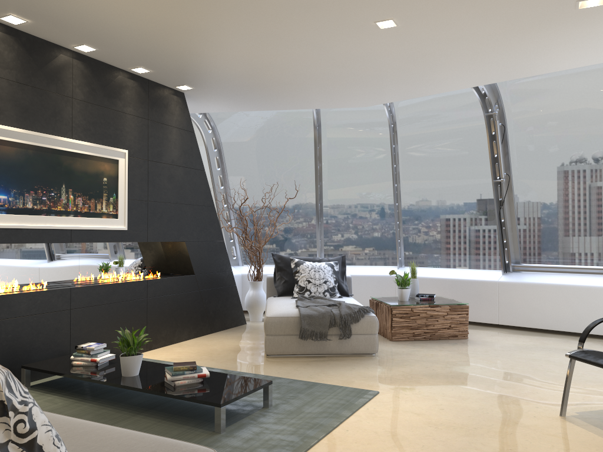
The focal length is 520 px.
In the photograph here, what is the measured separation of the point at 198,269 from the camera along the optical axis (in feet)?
20.7

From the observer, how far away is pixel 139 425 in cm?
332

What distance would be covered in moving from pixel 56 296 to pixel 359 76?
3629 millimetres

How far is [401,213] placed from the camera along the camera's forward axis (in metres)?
8.17

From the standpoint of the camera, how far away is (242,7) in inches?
151

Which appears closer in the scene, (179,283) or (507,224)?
(179,283)

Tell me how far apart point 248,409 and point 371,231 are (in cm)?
508

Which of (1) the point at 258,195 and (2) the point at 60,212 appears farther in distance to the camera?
(1) the point at 258,195

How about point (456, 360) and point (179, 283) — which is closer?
point (456, 360)

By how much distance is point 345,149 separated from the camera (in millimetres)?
8033

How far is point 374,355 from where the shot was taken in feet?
17.4

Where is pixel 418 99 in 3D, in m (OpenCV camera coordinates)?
(1.63, -1.76, 7.26)

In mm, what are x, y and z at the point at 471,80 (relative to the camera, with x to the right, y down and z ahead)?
(1836, -1570, 5624)

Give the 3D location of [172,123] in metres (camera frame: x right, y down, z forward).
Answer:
(-1.46, -1.16, 5.92)

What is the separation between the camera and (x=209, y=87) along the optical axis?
5.89 m

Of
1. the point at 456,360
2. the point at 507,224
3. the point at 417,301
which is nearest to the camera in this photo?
the point at 456,360

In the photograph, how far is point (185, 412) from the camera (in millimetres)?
3565

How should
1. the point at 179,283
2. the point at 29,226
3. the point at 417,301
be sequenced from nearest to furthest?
the point at 29,226, the point at 179,283, the point at 417,301

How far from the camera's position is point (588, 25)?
415 cm

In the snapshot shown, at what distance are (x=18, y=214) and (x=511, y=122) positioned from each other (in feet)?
19.0

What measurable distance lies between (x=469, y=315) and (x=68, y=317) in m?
5.07

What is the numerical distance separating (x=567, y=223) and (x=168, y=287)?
5.04 m

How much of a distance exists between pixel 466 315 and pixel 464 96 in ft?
9.44
